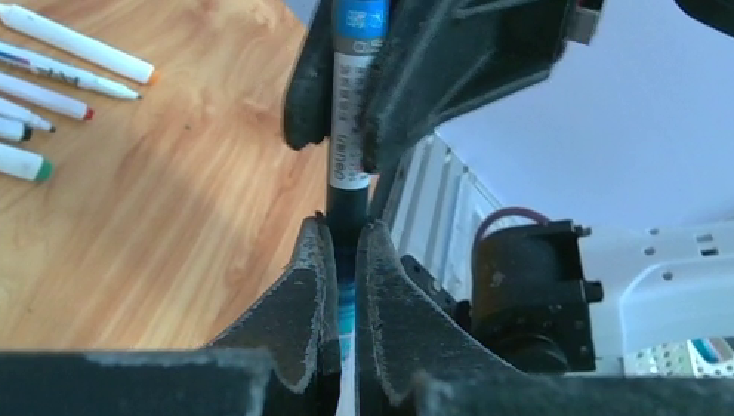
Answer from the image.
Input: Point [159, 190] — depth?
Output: 37 centimeters
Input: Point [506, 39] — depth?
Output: 17 centimeters
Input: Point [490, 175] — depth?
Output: 72 centimeters
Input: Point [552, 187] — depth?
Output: 71 centimeters
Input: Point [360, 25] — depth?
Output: 11 centimeters
